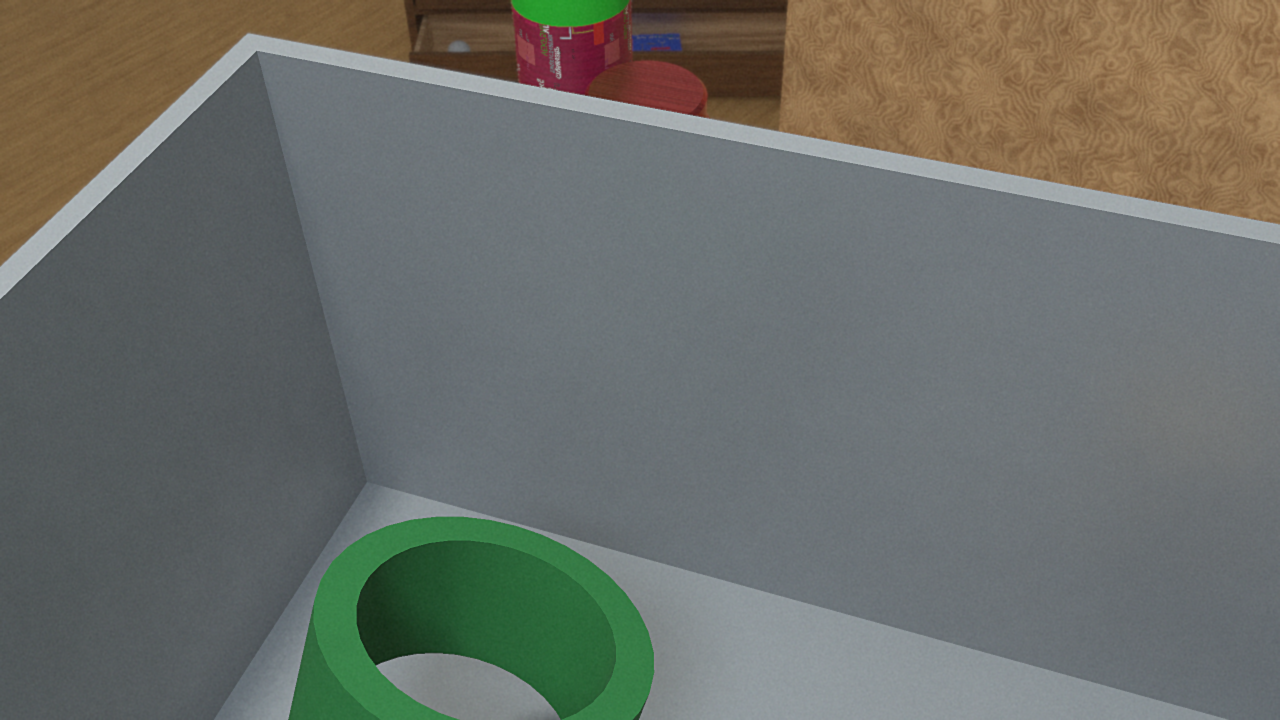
- What depth would a depth sensor at the camera report for the surface at (151, 566) (m)? Leave out the unit.
= 0.430
- How far away does the surface at (936, 468) sit from the point where this was shot (m)? Leave out the unit.
= 0.447
- Say whether the surface at (908, 685) is located less than 1 meter from the camera that shot this. (Y/N)
= Y
- Which one is deeper in the image, the surface at (129, 124) or the surface at (1027, 642)?
= surface at (129, 124)
- What's the depth of the surface at (616, 297) in this frame (m)? Leave out the unit.
= 0.443
- How far off is the surface at (129, 124) from the surface at (337, 168) (m)? Leave out the unit.
= 1.889
- Quick one: depth of the surface at (337, 168) (m)? Leave out the unit.
= 0.446
